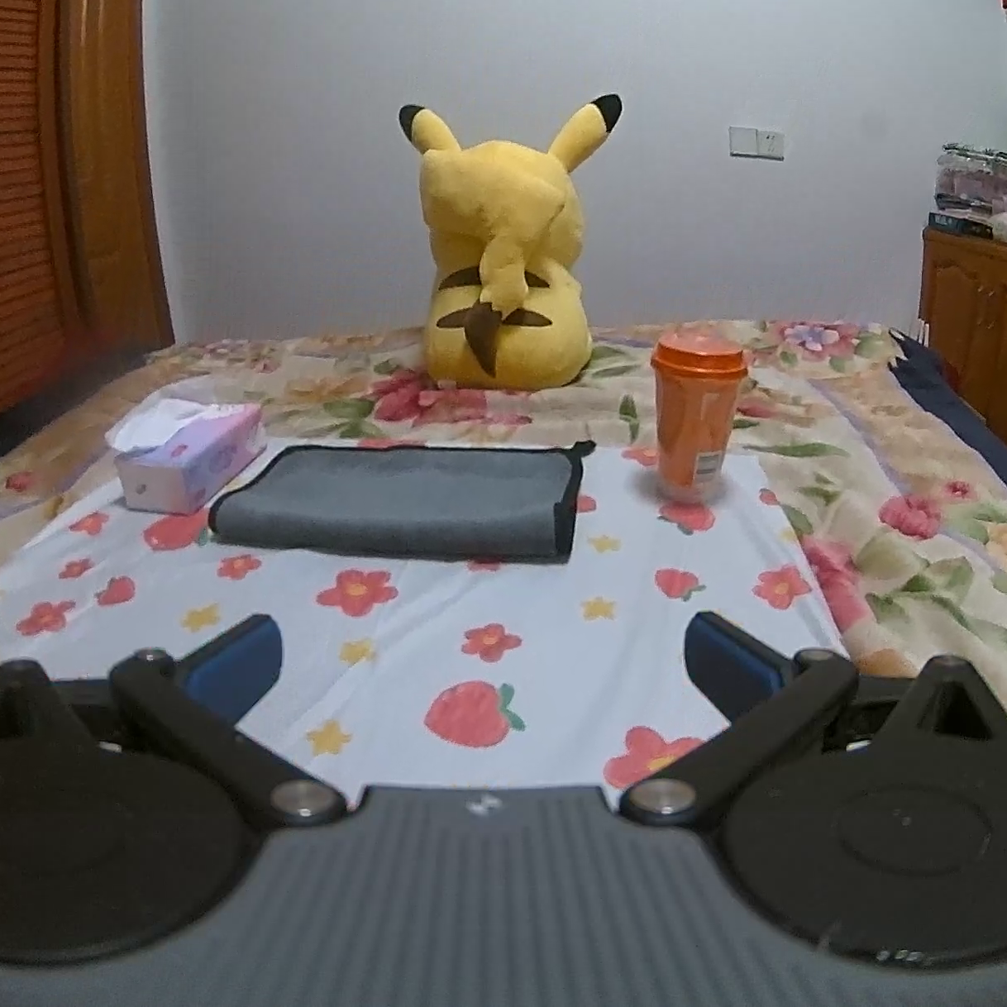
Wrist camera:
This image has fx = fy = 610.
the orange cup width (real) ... 6.5 centimeters
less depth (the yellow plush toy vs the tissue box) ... the tissue box
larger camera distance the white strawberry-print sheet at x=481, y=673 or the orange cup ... the orange cup
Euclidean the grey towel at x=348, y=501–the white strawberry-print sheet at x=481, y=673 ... 22.0 centimeters
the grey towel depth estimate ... 50.7 centimeters
